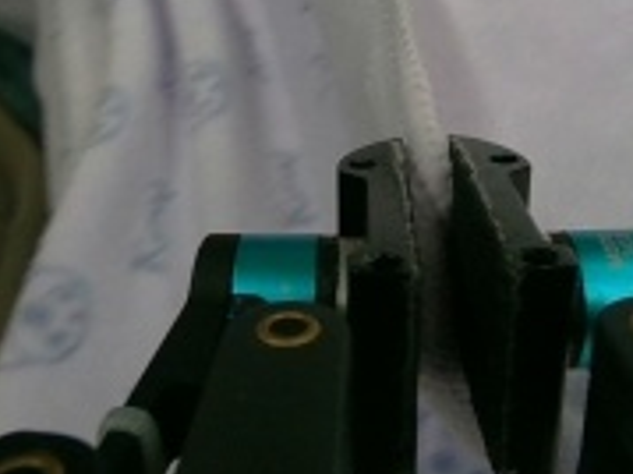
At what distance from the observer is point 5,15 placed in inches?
12.43

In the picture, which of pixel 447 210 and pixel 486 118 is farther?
pixel 486 118

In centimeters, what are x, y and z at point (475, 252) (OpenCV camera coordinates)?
(1.9, 0.2, 9.1)

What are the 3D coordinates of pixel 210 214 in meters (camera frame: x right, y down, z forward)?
(-0.027, -0.006, 0.203)

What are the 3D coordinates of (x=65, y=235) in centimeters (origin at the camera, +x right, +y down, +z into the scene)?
(-6.7, -0.1, 21.0)

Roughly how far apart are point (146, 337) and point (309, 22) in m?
0.105

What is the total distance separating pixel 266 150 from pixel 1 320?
0.131m

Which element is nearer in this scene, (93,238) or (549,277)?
(549,277)

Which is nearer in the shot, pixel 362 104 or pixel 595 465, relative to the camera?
pixel 595 465

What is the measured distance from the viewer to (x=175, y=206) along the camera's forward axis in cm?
20.7

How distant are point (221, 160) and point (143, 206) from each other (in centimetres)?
2.4

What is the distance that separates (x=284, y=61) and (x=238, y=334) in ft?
0.547

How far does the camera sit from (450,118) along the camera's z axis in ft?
0.660

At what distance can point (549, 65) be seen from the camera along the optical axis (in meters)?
0.201

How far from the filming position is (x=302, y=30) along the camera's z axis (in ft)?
0.754

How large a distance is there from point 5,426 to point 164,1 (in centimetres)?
13.9

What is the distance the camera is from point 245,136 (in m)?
0.214

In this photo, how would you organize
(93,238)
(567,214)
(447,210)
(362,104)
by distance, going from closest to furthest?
(447,210), (362,104), (567,214), (93,238)

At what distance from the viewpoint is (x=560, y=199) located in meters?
0.182

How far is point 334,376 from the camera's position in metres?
0.064

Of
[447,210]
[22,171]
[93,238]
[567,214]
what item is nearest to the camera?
[447,210]

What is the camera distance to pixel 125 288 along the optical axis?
19.8cm
